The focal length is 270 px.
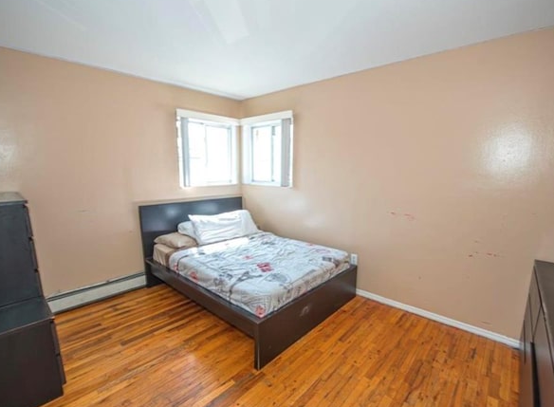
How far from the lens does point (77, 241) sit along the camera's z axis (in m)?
2.67

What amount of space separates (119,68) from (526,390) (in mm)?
4000

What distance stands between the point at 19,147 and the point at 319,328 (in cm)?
304

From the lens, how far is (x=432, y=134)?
7.79ft

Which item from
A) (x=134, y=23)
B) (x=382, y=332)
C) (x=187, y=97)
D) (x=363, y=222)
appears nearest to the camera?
(x=134, y=23)

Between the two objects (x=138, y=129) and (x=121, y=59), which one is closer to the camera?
(x=121, y=59)

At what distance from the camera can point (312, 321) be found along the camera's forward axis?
2.30 m

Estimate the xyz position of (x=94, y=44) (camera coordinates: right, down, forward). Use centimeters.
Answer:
(-148, -130, 222)

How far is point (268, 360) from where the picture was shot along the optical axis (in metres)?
1.93

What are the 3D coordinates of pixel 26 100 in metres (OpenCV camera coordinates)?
(-2.15, -0.89, 2.34)

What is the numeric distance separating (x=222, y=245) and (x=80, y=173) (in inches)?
62.3

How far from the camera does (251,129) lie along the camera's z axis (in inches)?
155

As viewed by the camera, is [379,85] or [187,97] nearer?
[379,85]

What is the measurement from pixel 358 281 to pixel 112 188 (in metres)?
2.86

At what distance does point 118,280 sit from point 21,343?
4.97ft

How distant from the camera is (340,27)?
194 cm

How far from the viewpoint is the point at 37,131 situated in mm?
2413

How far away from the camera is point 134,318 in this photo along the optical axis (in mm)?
2513

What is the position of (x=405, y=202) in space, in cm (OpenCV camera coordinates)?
(124, -1, 257)

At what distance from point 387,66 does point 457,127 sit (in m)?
0.88

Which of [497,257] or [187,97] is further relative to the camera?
[187,97]

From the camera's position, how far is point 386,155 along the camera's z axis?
2650 millimetres

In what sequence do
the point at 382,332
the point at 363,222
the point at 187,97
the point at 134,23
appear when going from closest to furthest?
the point at 134,23, the point at 382,332, the point at 363,222, the point at 187,97
